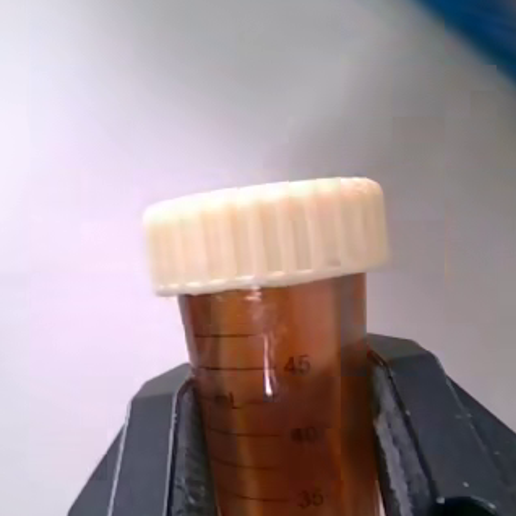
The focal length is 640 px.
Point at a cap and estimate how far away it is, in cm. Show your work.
Pixel: (307, 229)
Edge pixels: (149, 250), (384, 221)
Apparent span = √((384 − 149)² + (250 − 221)²) = 237 px
Actual span ≈ 3.0 cm
Distance = focal length × actual span ÷ apparent span = 640 × 3.0 ÷ 237 = 8.1 cm
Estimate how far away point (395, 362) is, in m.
0.083
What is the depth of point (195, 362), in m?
0.087
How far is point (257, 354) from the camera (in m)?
0.079
